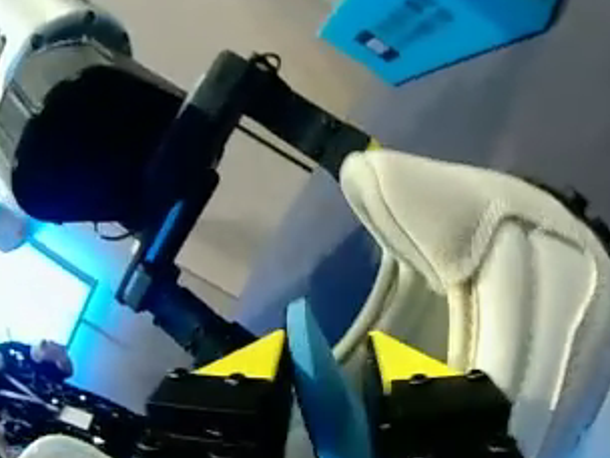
Would you say the spot at pixel (99, 183) sits under 32 cm away from the camera? (yes/no) -> yes
How far does the spot at pixel (438, 225) lie from the point of view of this shot? (Unit: cm) Reply in plain English. -> 9.7 cm or so.
distance camera the spot at pixel (119, 272)
(Unit: cm) Reply in plain English. -> Approximately 183.8 cm.
Give the depth of the spot at pixel (145, 227) relative to the camera. (Unit: cm) Reply in plain English. -> About 19.2 cm.
Does the camera see the spot at pixel (384, 67) at a greater distance than the spot at pixel (161, 260)? (yes/no) -> yes
Let me know the depth of the spot at pixel (354, 177). (Unit: cm) Reply in plain English. -> Approximately 11.1 cm.
